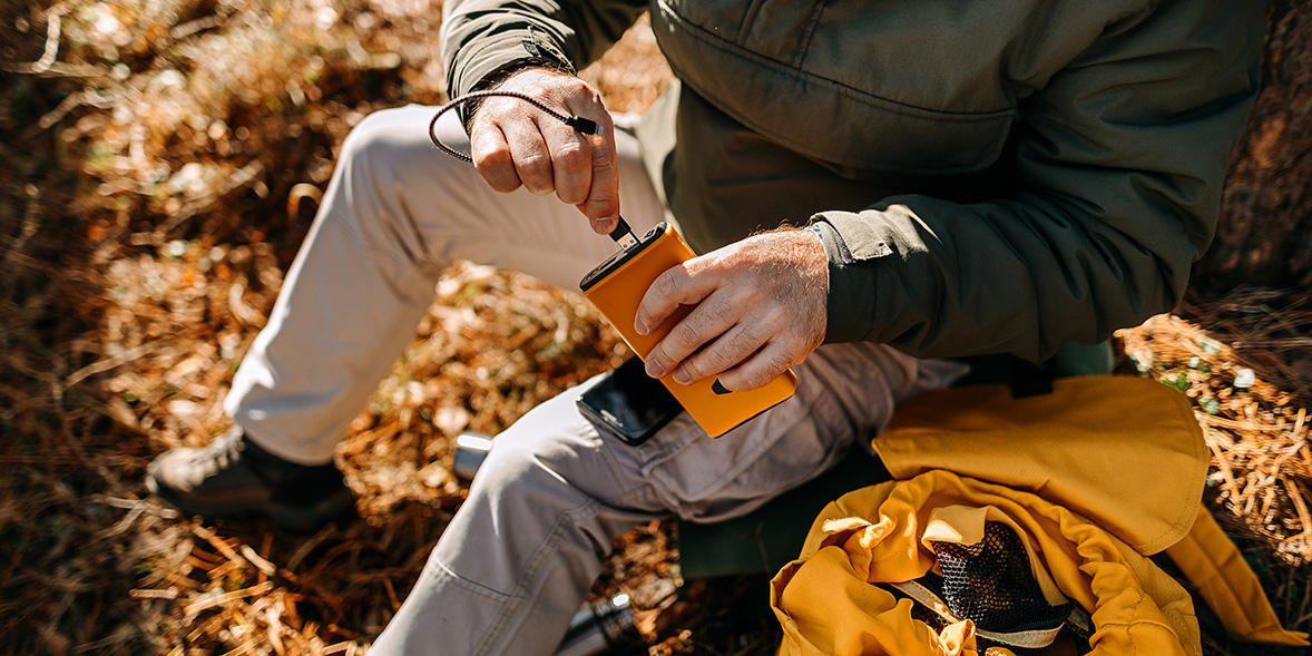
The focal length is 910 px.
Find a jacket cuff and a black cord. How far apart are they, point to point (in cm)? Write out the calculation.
Jacket cuff: pixel (853, 275), depth ≈ 64.8 cm
Black cord: pixel (569, 120), depth ≈ 66.8 cm
Offset across the image ≈ 23.4 cm
Depth offset = 66.8 − 64.8 = 2.0 cm
Straight-line distance = √(offset across the image² + depth offset²) = √(23.4² + 2.0²) = 23.5 cm
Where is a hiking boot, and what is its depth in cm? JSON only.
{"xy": [248, 485], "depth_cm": 99.4}
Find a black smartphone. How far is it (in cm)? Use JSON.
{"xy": [630, 403], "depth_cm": 78.7}
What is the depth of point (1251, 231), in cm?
96.5
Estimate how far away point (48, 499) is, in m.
1.097
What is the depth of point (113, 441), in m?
1.158
